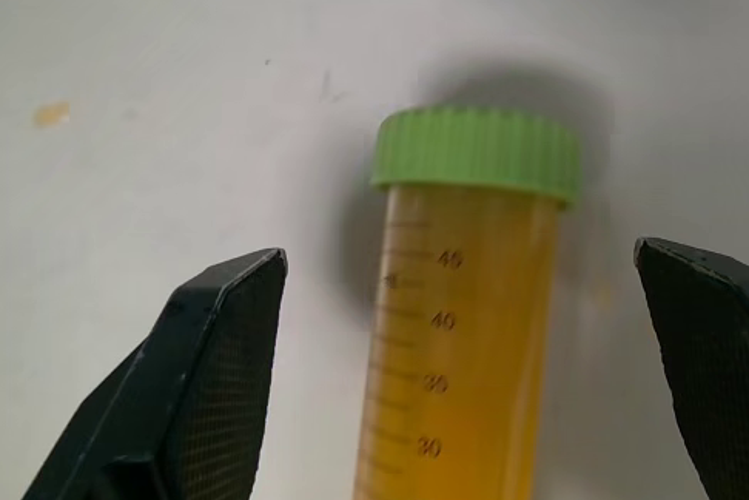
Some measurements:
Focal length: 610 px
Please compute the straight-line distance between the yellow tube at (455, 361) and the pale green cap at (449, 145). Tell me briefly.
Around 35 mm.
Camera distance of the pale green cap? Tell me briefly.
The camera is 101 mm from the pale green cap.
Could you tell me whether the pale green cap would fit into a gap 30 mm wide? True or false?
true
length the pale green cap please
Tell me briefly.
35 mm end to end.
